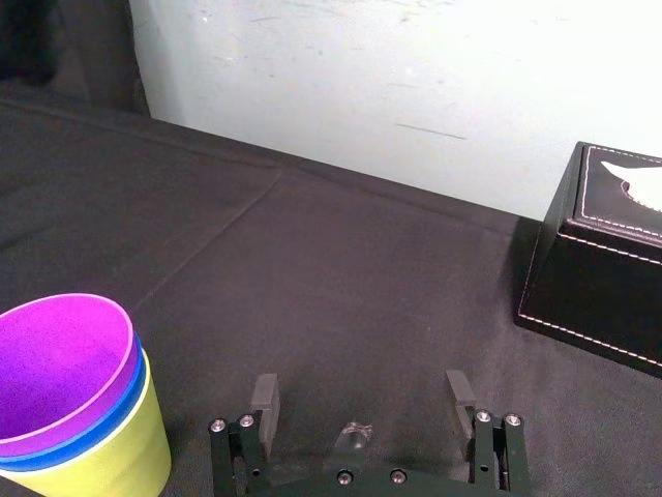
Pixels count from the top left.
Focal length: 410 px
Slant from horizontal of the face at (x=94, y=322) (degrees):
82 deg
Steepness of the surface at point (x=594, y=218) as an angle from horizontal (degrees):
3 deg
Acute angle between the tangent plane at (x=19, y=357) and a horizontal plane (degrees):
82 deg
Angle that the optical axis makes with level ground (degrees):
40 deg
